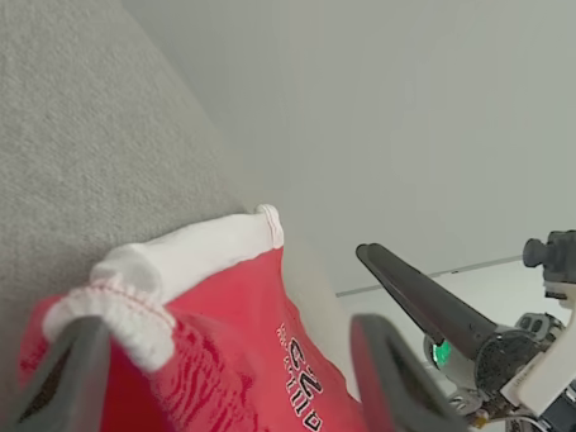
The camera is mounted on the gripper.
1. Between point 67,227 and point 534,85, which is at greater depth?
Point 534,85
2. Give me the depth of point 452,265.
49.0 inches
3. What is the depth value of point 347,33?
28.8 inches
4. Could you check which is nearer to the camera, point 186,42 or point 56,273?
Point 56,273
5. how far is it point 56,273 to point 452,265
44.0 inches
6. Tell me how far it is between point 186,42 and point 422,109.
13.0 inches
